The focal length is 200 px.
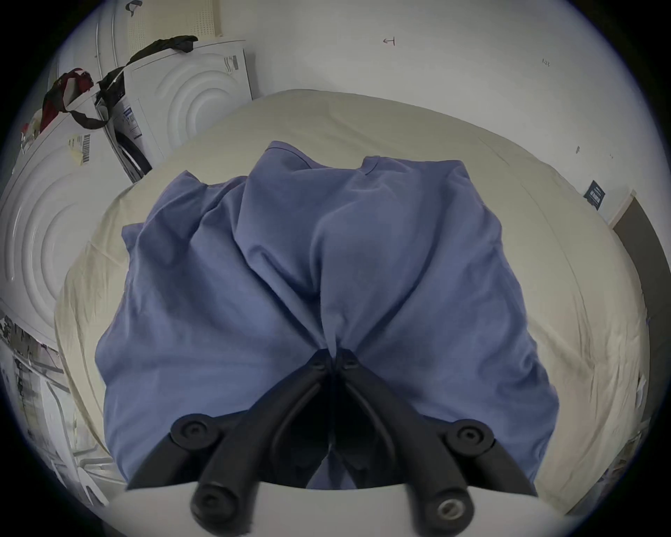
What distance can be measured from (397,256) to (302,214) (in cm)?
7.8

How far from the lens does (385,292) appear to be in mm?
128

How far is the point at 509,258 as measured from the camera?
15.6 centimetres

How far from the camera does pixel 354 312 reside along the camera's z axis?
4.73 inches

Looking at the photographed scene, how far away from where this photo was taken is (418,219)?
14.6 cm

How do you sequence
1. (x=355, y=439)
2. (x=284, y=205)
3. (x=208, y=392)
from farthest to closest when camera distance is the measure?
(x=284, y=205)
(x=208, y=392)
(x=355, y=439)

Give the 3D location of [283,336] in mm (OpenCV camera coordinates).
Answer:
(-33, 43, 118)

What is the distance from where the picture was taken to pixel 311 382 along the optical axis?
0.244ft

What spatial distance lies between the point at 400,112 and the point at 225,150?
457mm

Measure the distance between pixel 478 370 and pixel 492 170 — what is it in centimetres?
35.2

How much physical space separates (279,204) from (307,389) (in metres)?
0.131

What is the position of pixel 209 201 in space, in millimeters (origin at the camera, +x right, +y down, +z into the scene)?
(-132, -71, 174)

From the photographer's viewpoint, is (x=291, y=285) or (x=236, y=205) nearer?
(x=291, y=285)

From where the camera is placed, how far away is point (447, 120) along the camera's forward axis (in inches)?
17.49

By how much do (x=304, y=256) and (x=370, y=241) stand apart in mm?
47

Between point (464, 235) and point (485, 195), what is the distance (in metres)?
0.141

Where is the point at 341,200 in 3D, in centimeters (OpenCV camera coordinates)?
(0.5, -5.5, 15.4)

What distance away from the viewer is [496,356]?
4.39 inches

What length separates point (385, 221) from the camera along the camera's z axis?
0.142 metres

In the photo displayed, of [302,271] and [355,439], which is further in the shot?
[302,271]

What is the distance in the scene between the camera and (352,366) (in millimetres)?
86

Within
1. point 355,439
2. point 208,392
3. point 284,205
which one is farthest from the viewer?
point 284,205

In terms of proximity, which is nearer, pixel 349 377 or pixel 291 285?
pixel 349 377
